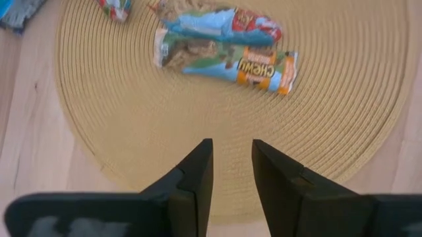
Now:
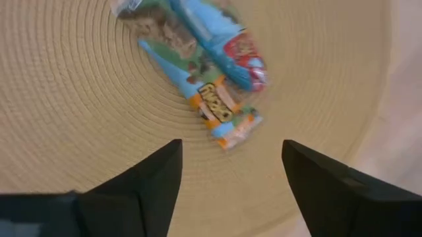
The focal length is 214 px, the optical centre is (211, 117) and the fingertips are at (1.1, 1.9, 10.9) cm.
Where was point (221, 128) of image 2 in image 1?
[273, 81]
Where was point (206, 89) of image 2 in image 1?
[242, 64]
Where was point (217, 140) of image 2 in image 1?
[278, 92]
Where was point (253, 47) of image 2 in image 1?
[252, 13]
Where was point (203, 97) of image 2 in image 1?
[244, 70]
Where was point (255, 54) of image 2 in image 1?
[256, 16]
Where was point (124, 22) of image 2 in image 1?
[167, 66]
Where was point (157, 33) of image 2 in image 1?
[189, 56]
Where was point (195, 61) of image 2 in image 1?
[222, 52]
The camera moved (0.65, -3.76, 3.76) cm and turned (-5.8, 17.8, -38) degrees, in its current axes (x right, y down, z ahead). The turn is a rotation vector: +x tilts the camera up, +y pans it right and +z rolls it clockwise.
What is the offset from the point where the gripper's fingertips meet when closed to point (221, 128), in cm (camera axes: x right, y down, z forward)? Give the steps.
Match in image 1: (273, 81)
Lens distortion: small
With the camera's turn undone = (273, 81) rotated by (5.8, -17.8, 38) degrees = (225, 86)
Disparity in y = 86 - 128 = -42 px
Pixels from centre = 86 - 117 = -31 px
Depth = (focal length * move down - pixels from centre * move ahead) / disparity = (214 * (-3.76) - (-31) * 3.76) / (-42) = (-804.64 - (-116.56)) / (-42) = -688.08 / (-42) = 16.4 cm
Right of the camera = (x - centre x) * depth / focal length = (221 - 211) * 16.4 / 214 = 0.8 cm
Down from the camera = (y - centre y) * depth / focal length = (128 - 117) * 16.4 / 214 = 0.8 cm
From the fingertips = (right, down, depth) - fingertips = (0.8, 0.8, 16.4) - (1.1, 1.9, 10.9) = (-0.3, -1.1, 5.5) cm
Would the fingertips close on that exact spot? no
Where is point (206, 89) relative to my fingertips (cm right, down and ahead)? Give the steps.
Match in image 1: (242, 64)
Lens distortion: small
With the camera's turn undone = (242, 64) rotated by (5.8, -17.8, 38) degrees = (213, 53)
Disparity in y = 53 - 89 = -36 px
Pixels from centre = 53 - 117 = -64 px
Depth = (focal length * move down - pixels from centre * move ahead) / disparity = (214 * (-3.76) - (-64) * 3.76) / (-36) = (-804.64 - (-240.64)) / (-36) = -564 / (-36) = 15.7 cm
Right of the camera = (x - centre x) * depth / focal length = (206 - 211) * 15.7 / 214 = -0.4 cm
Down from the camera = (y - centre y) * depth / focal length = (89 - 117) * 15.7 / 214 = -2.1 cm
From the fingertips = (right, down, depth) - fingertips = (-0.4, -2.1, 15.7) - (1.1, 1.9, 10.9) = (-1.5, -4.0, 4.8) cm
Would the fingertips close on that exact spot? no
